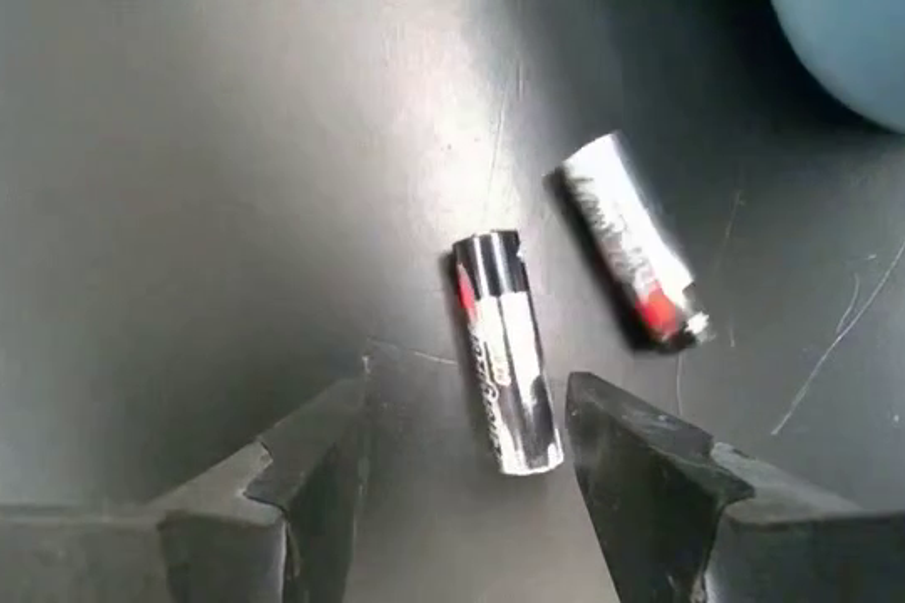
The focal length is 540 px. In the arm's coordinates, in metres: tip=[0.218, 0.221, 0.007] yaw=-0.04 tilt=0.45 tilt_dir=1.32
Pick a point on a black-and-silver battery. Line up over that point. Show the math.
Black-and-silver battery: at (491, 268)
Where the gripper would land: (449, 389)
Offset right in the picture ≈ 0.006 m
Offset up in the picture ≈ 0.025 m
Picture right, in the arm's axes = (cos(yaw), sin(yaw)) = (cos(-0.04), sin(-0.04)) = (0.999, -0.040)
Picture up, in the arm's axes = (-sin(yaw), cos(yaw)) = (0.040, 0.999)
Move = offset right × picture right + offset up × picture up = 0.006 × (0.999, -0.040) + 0.025 × (0.040, 0.999) = (0.007, 0.025) m
New position = tip + move = (0.218, 0.221) + (0.007, 0.025) = (0.225, 0.246) m
Length of the move = √(0.007² + 0.025²) = 0.026 m
Lined up before the move (within 0.02 m)? 0.026 ≥ 0.02, so no
